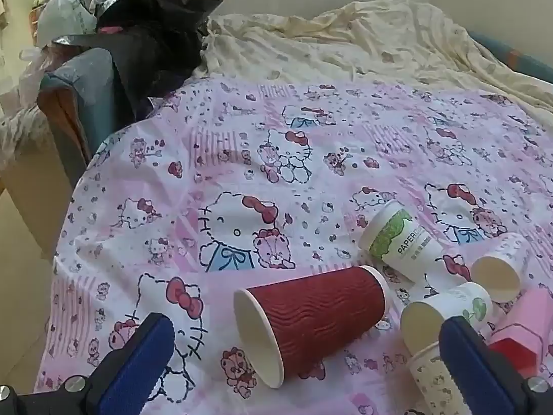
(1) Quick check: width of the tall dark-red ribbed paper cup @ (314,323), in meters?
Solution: around 0.070m
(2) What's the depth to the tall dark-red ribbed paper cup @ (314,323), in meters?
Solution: around 0.225m
